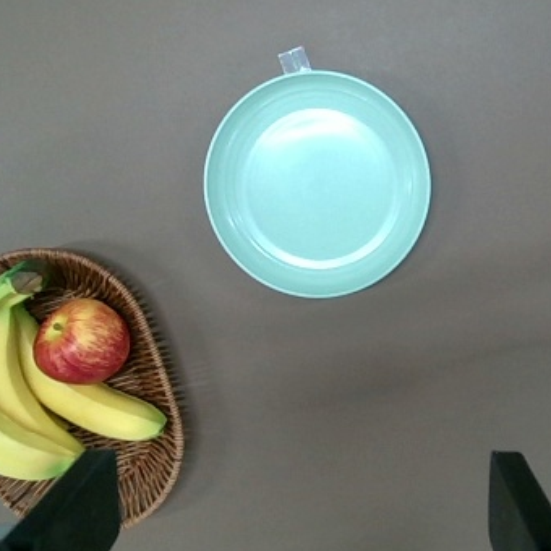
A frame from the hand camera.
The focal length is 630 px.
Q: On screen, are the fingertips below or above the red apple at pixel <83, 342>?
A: The fingertips appear below the red apple at pixel <83, 342> in the picture.
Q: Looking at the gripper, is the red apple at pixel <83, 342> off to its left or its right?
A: The red apple at pixel <83, 342> is positioned to the gripper's left.
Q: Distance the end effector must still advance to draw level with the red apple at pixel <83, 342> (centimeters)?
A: Ignoring sideways offset, the red apple at pixel <83, 342> is ahead of the fingertips along the gripper's axis by 35.8 centimeters.
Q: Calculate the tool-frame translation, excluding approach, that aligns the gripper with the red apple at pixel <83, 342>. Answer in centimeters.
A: To line the gripper up with the red apple at pixel <83, 342> in its own frame, it should move 21.1 centimeters to the left and 6.6 centimeters down.
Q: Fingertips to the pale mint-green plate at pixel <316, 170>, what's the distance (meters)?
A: Right now, the pale mint-green plate at pixel <316, 170> is 0.416 meters from the gripper tips.
